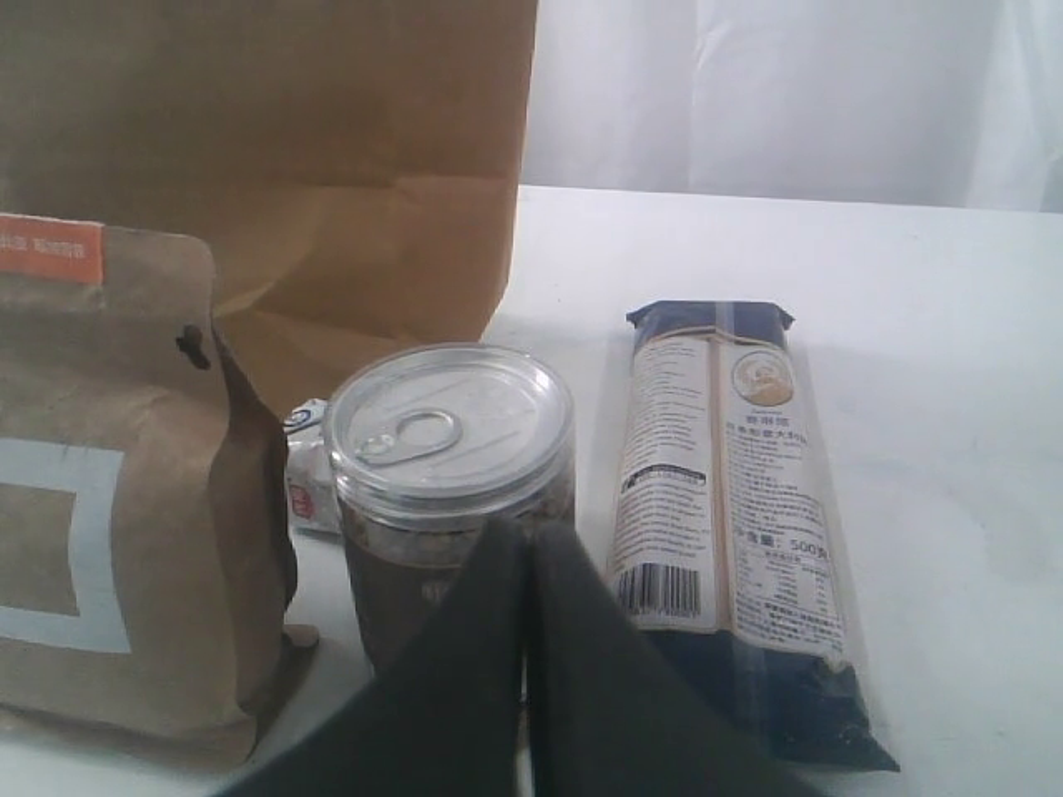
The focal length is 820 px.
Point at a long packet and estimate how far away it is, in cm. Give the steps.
Position in the image: (721, 563)
Edges: (611, 575), (827, 524)
Apparent size = √((827 − 611)² + (575 − 524)²) = 222 px
True size ≈ 9.5 cm
Depth = focal length × true size / apparent size = 820 × 9.5 / 222 = 35.1 cm
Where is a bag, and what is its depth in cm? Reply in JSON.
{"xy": [150, 560], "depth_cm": 24.9}
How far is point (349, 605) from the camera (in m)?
0.35
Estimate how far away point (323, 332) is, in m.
0.41
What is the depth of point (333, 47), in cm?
32.8
